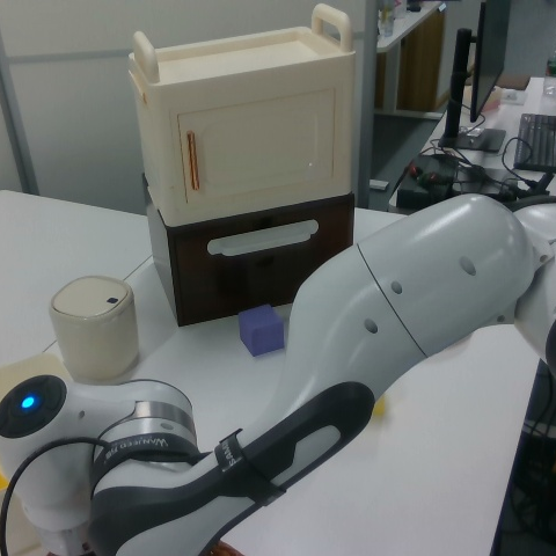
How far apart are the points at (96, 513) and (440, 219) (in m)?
0.356
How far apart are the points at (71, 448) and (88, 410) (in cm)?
3.6
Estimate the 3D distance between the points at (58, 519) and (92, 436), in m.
0.094
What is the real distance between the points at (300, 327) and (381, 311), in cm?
6.5
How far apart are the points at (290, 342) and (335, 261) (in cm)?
7.5
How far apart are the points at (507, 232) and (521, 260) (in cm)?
2.3
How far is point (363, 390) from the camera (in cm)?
53.3
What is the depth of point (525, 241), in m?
0.527
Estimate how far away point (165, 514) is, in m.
0.540
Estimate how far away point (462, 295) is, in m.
0.522
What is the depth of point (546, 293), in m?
0.535
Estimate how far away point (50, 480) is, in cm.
60.7
